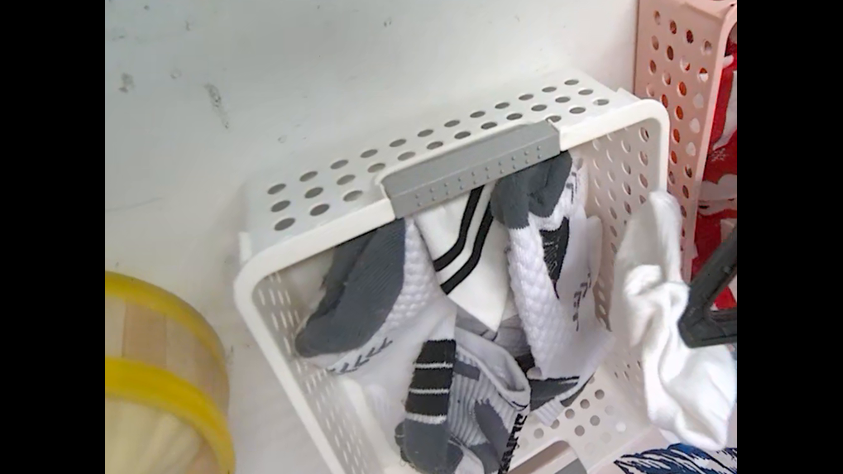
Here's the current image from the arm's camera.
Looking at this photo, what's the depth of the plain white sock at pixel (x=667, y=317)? 8.8 inches
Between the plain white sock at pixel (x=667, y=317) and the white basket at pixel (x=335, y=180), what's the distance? 6.4 inches
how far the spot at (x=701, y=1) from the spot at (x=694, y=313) 6.4 inches
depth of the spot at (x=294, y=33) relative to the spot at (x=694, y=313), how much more 2.2 inches
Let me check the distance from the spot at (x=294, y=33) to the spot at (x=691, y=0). 8.0 inches
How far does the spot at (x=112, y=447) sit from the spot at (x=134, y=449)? 0.3 inches
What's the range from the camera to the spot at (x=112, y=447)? 10.9 inches
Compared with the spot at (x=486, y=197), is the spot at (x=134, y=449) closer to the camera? Yep
